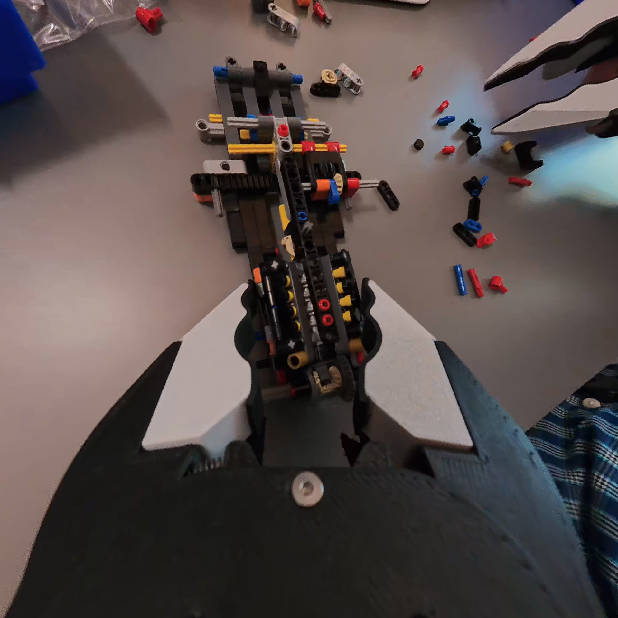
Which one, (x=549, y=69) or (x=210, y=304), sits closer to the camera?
(x=210, y=304)

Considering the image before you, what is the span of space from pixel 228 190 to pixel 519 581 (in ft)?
0.559

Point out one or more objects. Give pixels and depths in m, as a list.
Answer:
- plaid sleeve (585, 451): 0.181 m
- blue bin (13, 50): 0.108 m

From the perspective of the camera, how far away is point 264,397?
13.1cm

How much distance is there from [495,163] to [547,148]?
0.081m

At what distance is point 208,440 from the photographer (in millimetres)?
62

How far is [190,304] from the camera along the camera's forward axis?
0.146 m

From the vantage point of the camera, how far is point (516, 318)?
0.216 m

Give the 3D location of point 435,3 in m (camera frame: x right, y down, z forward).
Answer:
(0.122, -0.294, 0.249)

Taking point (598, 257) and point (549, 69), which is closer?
point (549, 69)

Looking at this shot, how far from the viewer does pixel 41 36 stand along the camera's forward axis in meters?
0.143

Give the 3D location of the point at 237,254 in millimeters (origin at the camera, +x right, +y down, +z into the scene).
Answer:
(-43, -33, 158)

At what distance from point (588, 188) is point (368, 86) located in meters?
0.262

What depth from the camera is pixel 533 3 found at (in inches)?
11.79

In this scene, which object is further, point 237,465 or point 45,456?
point 45,456

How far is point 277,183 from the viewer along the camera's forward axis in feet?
0.509

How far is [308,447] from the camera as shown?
15.2cm

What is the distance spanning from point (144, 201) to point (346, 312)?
5.10 inches
